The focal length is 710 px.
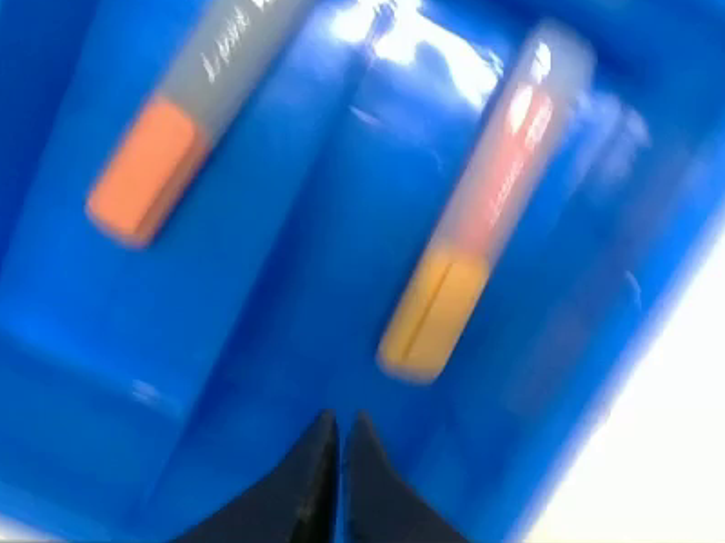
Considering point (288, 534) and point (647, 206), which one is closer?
point (288, 534)

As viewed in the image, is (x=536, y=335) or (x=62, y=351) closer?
(x=536, y=335)

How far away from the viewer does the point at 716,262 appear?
248mm

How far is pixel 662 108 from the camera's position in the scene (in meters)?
0.205

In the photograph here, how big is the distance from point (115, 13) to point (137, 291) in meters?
0.088

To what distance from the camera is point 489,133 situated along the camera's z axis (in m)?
0.225

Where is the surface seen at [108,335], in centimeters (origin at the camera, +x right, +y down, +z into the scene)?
(-8.9, 2.3, 24.9)

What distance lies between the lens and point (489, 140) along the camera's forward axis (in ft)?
0.735

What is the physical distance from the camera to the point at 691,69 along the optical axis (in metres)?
0.189

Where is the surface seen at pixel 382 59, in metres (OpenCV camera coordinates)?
(0.006, -0.066, 0.231)

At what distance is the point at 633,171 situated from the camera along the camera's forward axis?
0.203 metres

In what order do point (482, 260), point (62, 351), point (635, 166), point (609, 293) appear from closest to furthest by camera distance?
point (609, 293) → point (635, 166) → point (482, 260) → point (62, 351)

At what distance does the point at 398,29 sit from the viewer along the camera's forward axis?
229mm

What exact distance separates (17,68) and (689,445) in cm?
25.6

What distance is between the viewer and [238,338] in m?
0.250

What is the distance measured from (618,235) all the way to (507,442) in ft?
0.205

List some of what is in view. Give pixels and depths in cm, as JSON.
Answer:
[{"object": "yellow highlighter", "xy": [493, 200], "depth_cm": 22.4}, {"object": "blue tray", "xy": [676, 262], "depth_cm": 16.4}]

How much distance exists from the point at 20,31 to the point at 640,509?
0.858 feet
